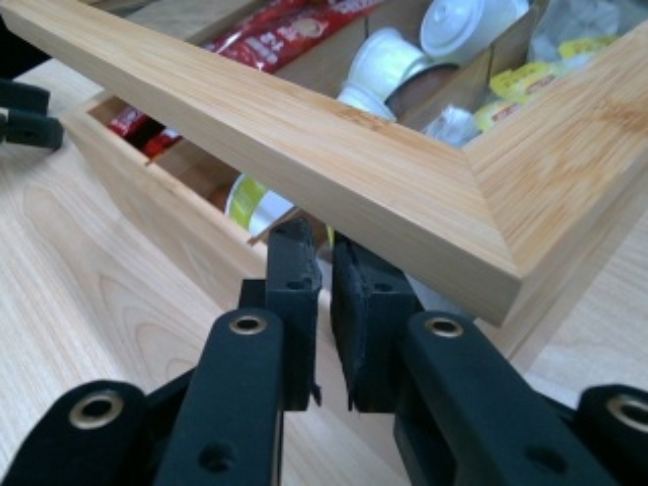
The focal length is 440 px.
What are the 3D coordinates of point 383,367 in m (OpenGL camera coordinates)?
(0.011, -0.023, -0.081)

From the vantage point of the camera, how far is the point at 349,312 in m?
0.09

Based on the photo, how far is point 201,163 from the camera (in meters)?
0.20

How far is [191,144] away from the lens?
19.0cm

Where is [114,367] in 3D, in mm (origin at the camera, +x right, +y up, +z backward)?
(-101, -60, -203)

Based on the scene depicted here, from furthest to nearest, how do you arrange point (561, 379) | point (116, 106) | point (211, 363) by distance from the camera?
point (116, 106)
point (561, 379)
point (211, 363)

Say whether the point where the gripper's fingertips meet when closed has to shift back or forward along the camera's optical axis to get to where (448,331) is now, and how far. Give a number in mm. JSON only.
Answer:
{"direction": "back", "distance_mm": 38}

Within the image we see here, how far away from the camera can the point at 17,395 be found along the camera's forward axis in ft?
0.65

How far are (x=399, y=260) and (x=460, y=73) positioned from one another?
0.14m

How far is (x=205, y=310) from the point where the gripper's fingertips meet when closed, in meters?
0.12

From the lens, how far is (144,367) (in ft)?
0.66

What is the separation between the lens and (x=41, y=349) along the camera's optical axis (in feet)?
0.70

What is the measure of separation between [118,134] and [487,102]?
0.18 metres

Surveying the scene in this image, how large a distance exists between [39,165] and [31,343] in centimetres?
16.6

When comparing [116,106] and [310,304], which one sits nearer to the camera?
[310,304]

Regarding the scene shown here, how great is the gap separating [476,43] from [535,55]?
0.03 meters

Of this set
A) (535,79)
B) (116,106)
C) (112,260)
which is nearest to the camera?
(535,79)

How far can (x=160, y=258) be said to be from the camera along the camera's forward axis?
243 millimetres

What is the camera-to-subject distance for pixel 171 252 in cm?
22.4

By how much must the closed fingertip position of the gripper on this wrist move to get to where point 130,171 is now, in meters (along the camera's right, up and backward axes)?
(-0.083, 0.038, -0.072)

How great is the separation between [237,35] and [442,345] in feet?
0.70

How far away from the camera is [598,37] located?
0.21 m

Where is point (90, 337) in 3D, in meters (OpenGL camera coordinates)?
(-0.120, -0.048, -0.215)

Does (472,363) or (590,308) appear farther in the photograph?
(590,308)

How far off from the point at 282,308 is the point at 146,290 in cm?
17.6

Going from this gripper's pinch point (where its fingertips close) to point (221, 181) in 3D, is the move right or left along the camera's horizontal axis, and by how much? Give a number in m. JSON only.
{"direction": "left", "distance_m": 0.049}

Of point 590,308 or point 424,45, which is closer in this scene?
point 590,308
